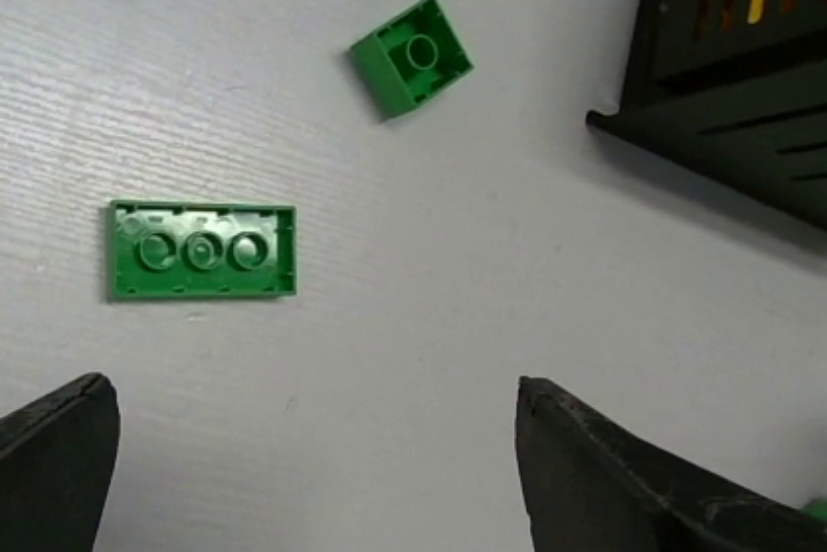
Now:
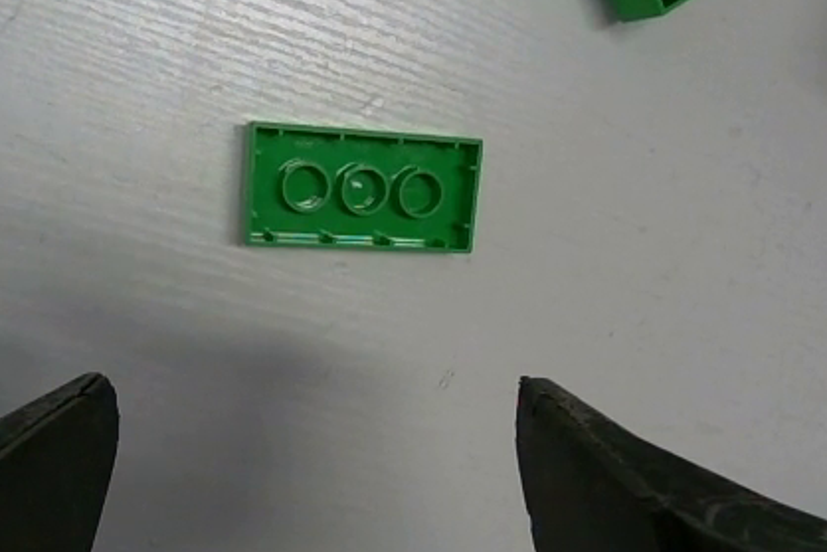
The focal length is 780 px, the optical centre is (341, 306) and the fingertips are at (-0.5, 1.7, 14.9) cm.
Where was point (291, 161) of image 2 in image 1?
[146, 231]
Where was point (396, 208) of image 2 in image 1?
[233, 264]
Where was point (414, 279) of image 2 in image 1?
[253, 322]
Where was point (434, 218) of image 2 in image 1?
[264, 269]
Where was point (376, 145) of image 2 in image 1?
[213, 215]
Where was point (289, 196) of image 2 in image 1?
[146, 258]
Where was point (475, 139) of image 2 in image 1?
[289, 206]
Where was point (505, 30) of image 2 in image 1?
[305, 128]
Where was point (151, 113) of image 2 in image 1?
[29, 201]
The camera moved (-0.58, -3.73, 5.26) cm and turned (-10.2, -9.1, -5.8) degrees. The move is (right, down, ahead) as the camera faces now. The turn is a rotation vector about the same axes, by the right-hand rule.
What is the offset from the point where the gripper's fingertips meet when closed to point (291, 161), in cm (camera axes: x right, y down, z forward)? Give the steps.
Same point in image 1: (146, 231)
Lens distortion: small
Without the rotation = (146, 231) rotated by (10.2, 9.1, 5.8) degrees = (285, 77)
Shift in y = 77 − 161 = -84 px
Pixels from centre = 77 − 306 = -229 px
Depth = (focal length × move down − pixels from centre × move ahead) / shift = (780 × (-3.73) − (-229) × 5.26) / (-84) = (-2909.4 − (-1204.54)) / (-84) = -1704.86 / (-84) = 20.3 cm
Right of the camera = (x − centre x) × depth / focal length = (291 − 341) × 20.3 / 780 = -1.3 cm
Down from the camera = (y − centre y) × depth / focal length = (161 − 306) × 20.3 / 780 = -3.8 cm
From the fingertips = (right, down, depth) − fingertips = (-1.3, -3.8, 20.3) − (-0.5, 1.7, 14.9) = (-0.8, -5.5, 5.4) cm
Between the fingers? no
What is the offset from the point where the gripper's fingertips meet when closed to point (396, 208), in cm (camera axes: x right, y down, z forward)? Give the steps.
Same point in image 1: (233, 264)
Lens distortion: small
Without the rotation = (233, 264) rotated by (10.2, 9.1, 5.8) degrees = (368, 118)
Shift in y = 118 − 208 = -90 px
Pixels from centre = 118 − 306 = -188 px
Depth = (focal length × move down − pixels from centre × move ahead) / shift = (780 × (-3.73) − (-188) × 5.26) / (-90) = (-2909.4 − (-988.88)) / (-90) = -1920.52 / (-90) = 21.3 cm
Right of the camera = (x − centre x) × depth / focal length = (396 − 341) × 21.3 / 780 = 1.5 cm
Down from the camera = (y − centre y) × depth / focal length = (208 − 306) × 21.3 / 780 = -2.7 cm
From the fingertips = (right, down, depth) − fingertips = (1.5, -2.7, 21.3) − (-0.5, 1.7, 14.9) = (2.0, -4.4, 6.4) cm
Between the fingers? no
